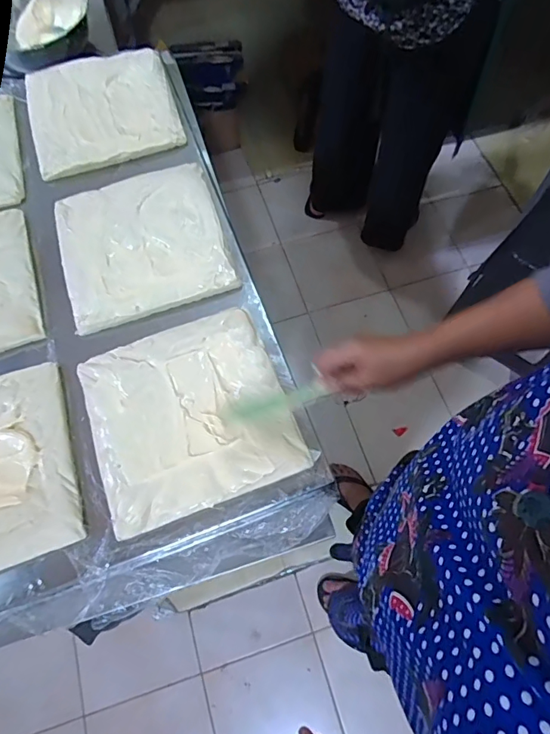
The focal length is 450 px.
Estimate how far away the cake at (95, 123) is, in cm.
83.2
